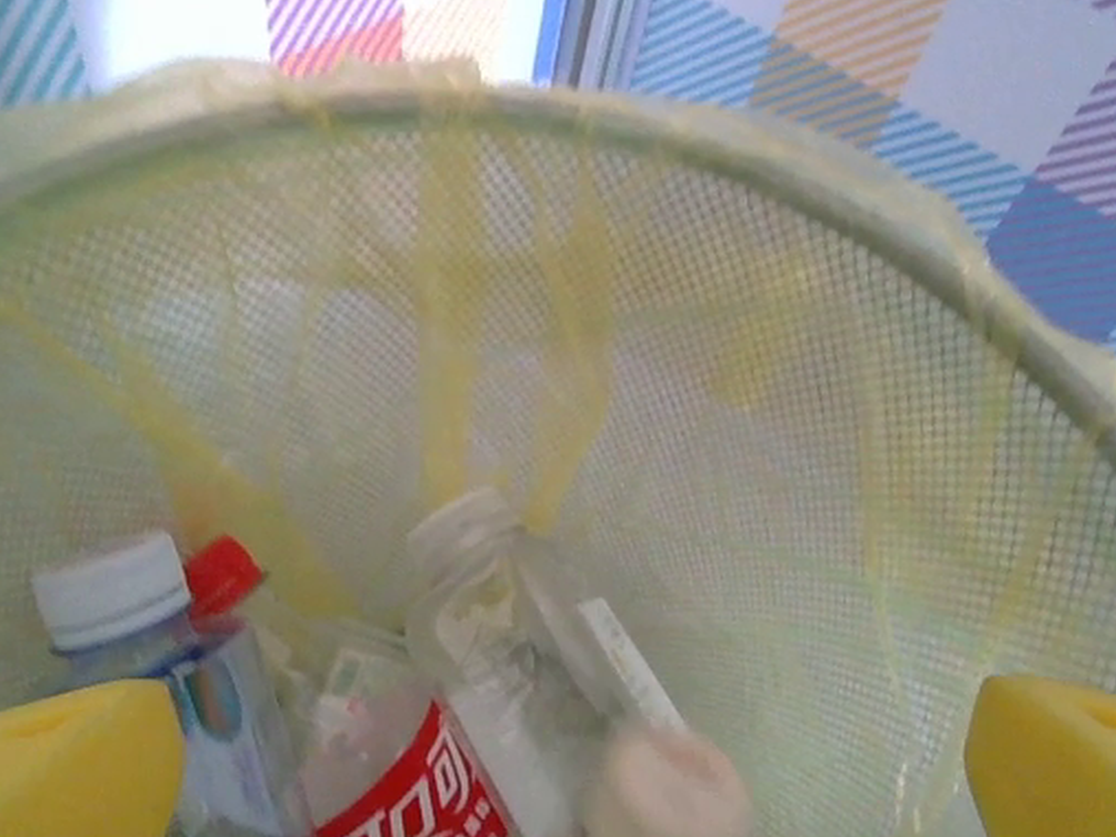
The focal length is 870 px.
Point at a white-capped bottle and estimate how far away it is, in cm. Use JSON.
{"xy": [117, 594], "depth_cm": 20.2}
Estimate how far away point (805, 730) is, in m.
0.276
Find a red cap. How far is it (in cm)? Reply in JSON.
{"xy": [222, 578], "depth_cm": 25.6}
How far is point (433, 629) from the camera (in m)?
0.297
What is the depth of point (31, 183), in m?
0.164
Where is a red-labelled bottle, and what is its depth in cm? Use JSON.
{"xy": [400, 824], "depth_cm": 24.9}
